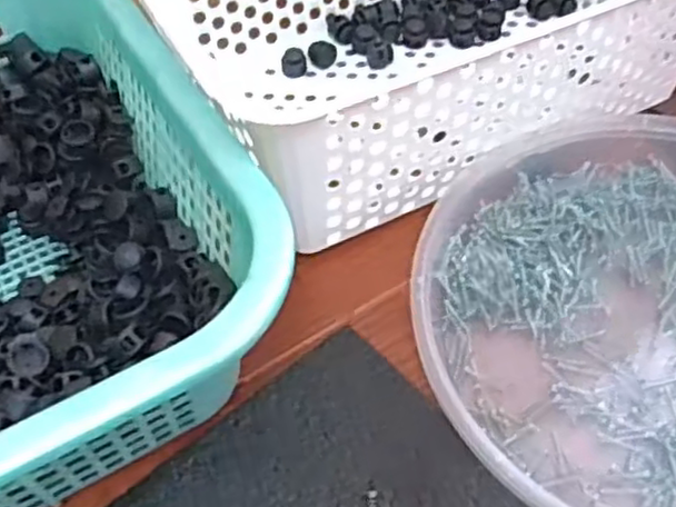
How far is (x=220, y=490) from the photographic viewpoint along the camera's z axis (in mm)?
328

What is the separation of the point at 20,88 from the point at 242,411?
22.1 cm

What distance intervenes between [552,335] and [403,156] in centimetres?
11.2

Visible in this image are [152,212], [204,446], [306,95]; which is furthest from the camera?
[306,95]

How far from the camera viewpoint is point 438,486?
0.324 meters

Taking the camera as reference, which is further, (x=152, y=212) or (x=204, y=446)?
(x=152, y=212)

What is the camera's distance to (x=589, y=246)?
15.50 inches

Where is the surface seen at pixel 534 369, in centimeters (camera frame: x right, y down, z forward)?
(9.1, 5.3, 35.7)

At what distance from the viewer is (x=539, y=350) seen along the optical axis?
0.363m

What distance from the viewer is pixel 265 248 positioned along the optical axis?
0.288 meters

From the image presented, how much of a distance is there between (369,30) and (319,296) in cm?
20.7

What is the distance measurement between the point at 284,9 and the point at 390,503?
331mm

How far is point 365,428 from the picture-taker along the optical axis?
1.121 feet

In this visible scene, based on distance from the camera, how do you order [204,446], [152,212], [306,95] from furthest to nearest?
[306,95] → [152,212] → [204,446]

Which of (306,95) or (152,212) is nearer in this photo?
(152,212)

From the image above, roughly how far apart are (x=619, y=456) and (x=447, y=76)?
0.181 m

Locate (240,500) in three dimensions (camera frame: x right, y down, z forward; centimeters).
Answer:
(-3.9, 10.1, 32.4)

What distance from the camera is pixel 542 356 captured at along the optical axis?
36.2 centimetres

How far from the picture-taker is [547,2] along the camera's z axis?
20.78 inches

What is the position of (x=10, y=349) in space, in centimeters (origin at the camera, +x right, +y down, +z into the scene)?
(-14.5, 4.2, 35.2)

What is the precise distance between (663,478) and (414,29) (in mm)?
321

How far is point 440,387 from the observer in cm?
32.3

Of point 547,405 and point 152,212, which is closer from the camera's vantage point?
point 547,405
